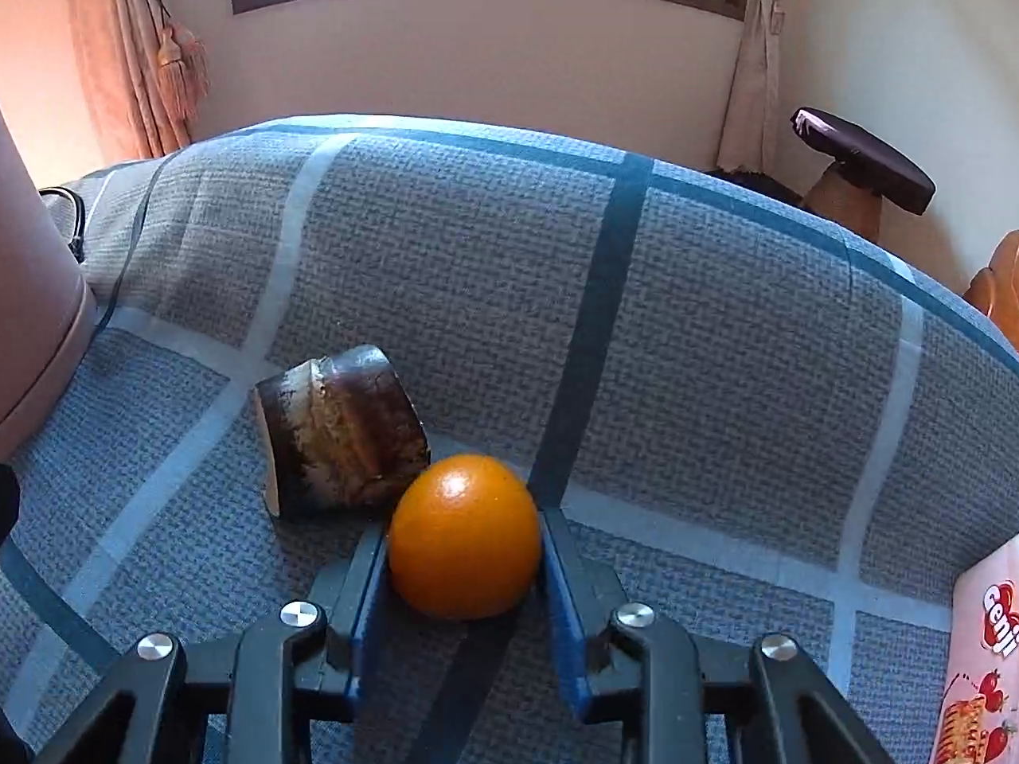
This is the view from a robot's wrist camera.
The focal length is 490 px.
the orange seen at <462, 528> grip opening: 3.2 centimetres
